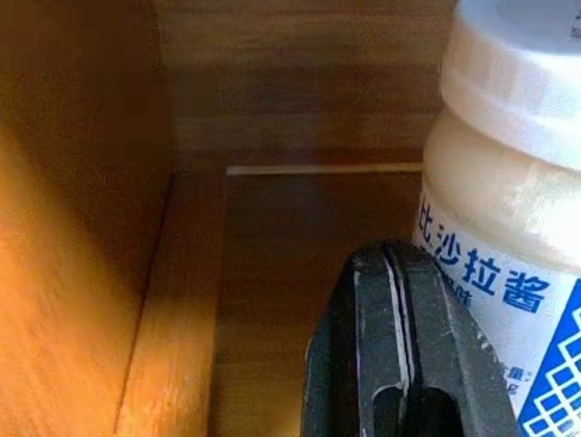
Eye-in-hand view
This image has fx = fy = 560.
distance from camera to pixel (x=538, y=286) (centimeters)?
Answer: I'd say 8.5 cm.
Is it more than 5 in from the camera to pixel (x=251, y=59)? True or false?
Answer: True
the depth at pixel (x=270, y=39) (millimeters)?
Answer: It's 246 mm away.
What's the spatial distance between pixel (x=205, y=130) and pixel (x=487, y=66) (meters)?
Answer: 0.204 m or so.
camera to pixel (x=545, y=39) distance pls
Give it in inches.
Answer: Roughly 3.0 in from the viewpoint.
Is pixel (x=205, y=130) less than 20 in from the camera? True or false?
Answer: True
